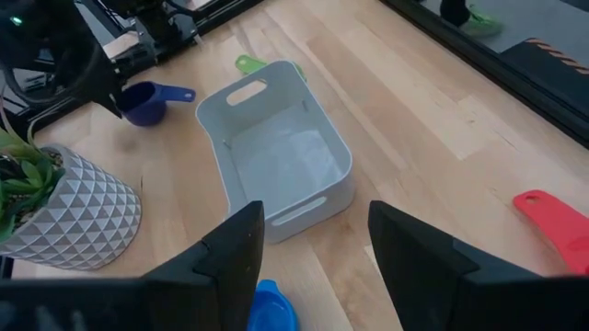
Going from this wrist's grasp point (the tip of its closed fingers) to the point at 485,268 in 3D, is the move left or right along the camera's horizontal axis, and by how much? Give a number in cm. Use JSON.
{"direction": "right", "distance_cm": 3.0}

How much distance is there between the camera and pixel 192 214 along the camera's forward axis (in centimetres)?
39.4

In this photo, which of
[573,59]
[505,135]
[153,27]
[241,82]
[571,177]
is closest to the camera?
[571,177]

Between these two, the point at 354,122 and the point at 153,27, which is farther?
the point at 153,27

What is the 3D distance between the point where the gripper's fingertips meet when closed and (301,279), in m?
0.227

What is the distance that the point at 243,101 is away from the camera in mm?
399

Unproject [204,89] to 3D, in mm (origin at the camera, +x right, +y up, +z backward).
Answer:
(-154, 130, -519)

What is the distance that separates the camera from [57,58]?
361mm

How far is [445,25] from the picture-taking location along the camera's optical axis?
0.404 metres

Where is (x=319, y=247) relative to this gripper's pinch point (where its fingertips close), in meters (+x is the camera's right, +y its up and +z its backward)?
(0.017, -0.072, -0.215)

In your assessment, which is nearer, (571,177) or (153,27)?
(571,177)

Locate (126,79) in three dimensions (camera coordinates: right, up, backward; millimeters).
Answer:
(-342, 174, -609)

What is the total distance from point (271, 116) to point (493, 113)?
0.273 metres

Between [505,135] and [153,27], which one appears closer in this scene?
[505,135]

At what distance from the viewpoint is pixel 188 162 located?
17.55 inches

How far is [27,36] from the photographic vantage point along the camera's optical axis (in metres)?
0.318

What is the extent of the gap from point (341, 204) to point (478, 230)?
12.7 centimetres

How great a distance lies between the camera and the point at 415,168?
327 mm

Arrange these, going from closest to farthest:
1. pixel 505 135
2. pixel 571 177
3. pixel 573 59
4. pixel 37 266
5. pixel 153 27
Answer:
pixel 571 177, pixel 505 135, pixel 37 266, pixel 153 27, pixel 573 59

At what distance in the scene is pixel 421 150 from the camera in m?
0.335

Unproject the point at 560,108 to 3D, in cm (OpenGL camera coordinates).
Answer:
(27.0, 5.6, -30.1)

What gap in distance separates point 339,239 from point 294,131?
0.531 feet

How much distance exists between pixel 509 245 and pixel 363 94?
0.795 ft

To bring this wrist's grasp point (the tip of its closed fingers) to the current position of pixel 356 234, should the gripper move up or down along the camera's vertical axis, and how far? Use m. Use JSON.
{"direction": "down", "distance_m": 0.056}

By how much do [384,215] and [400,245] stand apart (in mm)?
14

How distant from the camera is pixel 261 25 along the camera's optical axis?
565mm

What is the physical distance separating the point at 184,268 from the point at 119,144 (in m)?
0.534
